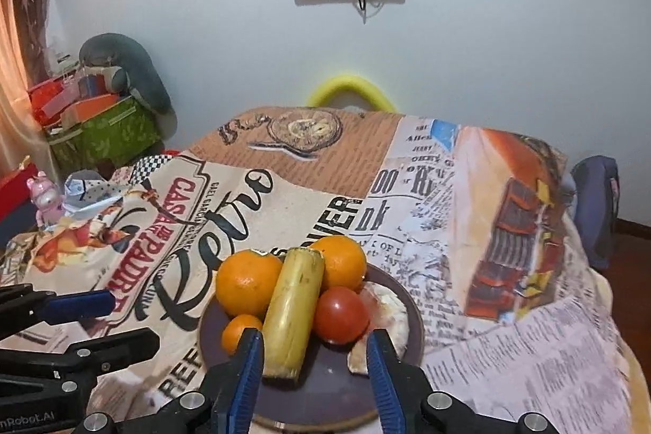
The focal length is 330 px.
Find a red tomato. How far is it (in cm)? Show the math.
Location: (341, 318)
Edges: (336, 344), (347, 288)
Size in the image = √((347 − 336)² + (344 − 288)²) = 57 px
Real size ≈ 4.7 cm
Depth = focal length × real size ÷ size in the image = 330 × 4.7 ÷ 57 = 27.2 cm
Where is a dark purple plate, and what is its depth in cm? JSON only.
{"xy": [329, 400], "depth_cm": 23.4}
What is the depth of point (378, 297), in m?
0.291
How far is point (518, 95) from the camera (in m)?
0.961
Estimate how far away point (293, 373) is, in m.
0.230
